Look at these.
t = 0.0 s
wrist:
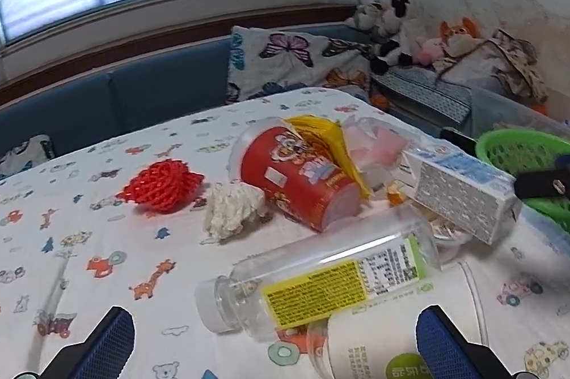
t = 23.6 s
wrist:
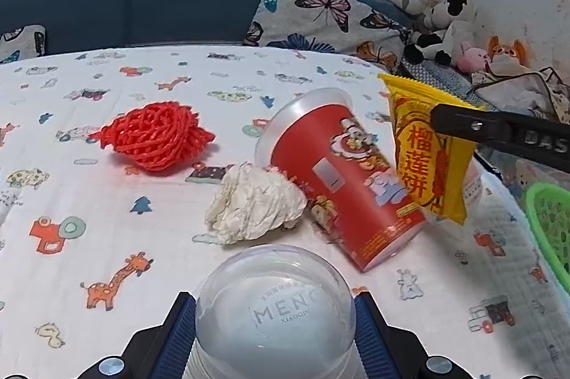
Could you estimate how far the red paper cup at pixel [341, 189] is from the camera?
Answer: Close to 21.6 cm.
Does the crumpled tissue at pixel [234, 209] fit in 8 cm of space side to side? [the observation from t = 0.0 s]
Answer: Yes.
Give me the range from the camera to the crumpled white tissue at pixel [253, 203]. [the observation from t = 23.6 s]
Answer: Its depth is about 21.3 cm.
